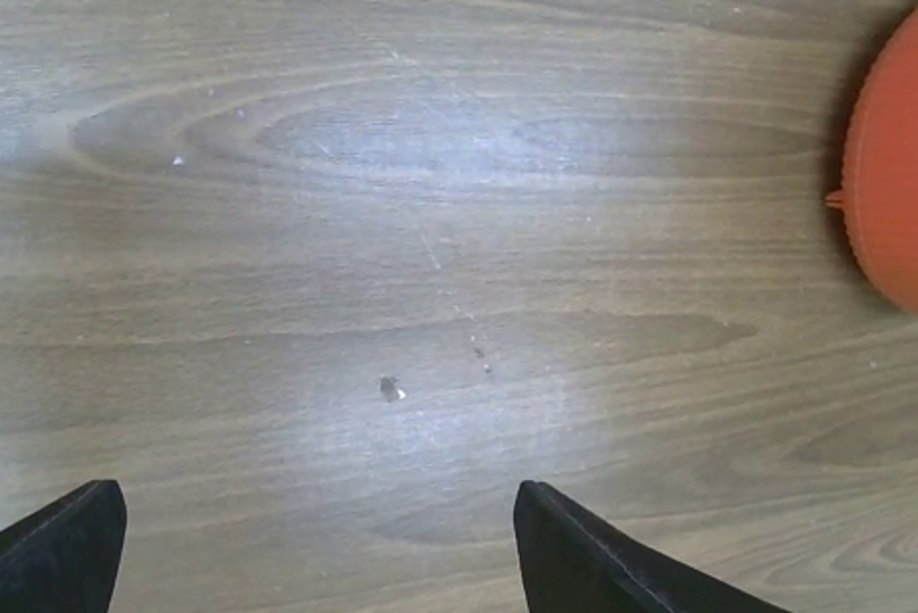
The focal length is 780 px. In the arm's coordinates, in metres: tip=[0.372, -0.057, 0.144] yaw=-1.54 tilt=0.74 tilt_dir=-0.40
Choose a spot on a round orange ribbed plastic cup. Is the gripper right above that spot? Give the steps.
Round orange ribbed plastic cup: pixel (911, 157)
Spot straight below the gripper: (200, 383)
Offset right in the picture ≈ 0.252 m
Offset up in the picture ≈ 0.076 m
Picture right, in the arm's axes = (cos(yaw), sin(yaw)) = (cos(-1.54), sin(-1.54)) = (0.031, -1.000)
Picture up, in the arm's axes = (-sin(yaw), cos(yaw)) = (1.000, 0.031)
Move = offset right × picture right + offset up × picture up = 0.252 × (0.031, -1.000) + 0.076 × (1.000, 0.031) = (0.084, -0.250) m
Target = tip + move = (0.372, -0.057) + (0.084, -0.250) = (0.456, -0.307) m
Distance to move = √(0.084² + (-0.250)²) = 0.264 m
Lined up (within 0.02 m)? 0.264 ≥ 0.02, so no
